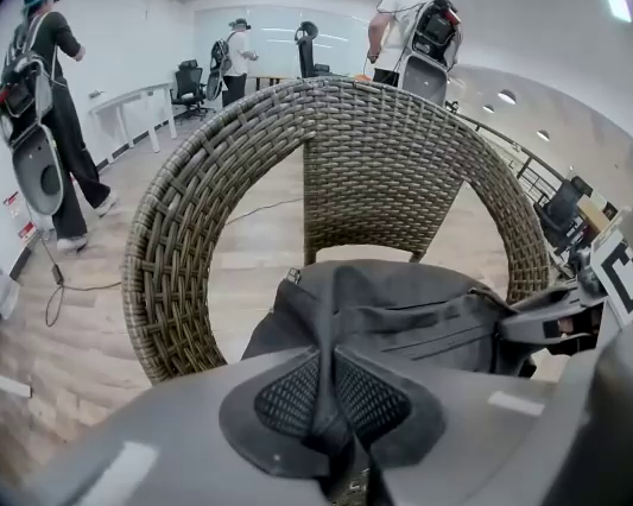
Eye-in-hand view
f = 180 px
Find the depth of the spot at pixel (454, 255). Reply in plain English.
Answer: The spot at pixel (454, 255) lies at roughly 106.0 centimeters from the camera.
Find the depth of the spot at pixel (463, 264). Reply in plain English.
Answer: The spot at pixel (463, 264) lies at roughly 102.2 centimeters from the camera.
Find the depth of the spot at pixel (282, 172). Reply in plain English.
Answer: The spot at pixel (282, 172) lies at roughly 143.0 centimeters from the camera.
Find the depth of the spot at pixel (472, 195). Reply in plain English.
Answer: The spot at pixel (472, 195) lies at roughly 191.5 centimeters from the camera.
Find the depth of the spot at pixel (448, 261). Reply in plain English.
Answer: The spot at pixel (448, 261) lies at roughly 101.6 centimeters from the camera.
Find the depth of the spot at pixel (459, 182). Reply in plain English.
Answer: The spot at pixel (459, 182) lies at roughly 25.0 centimeters from the camera.
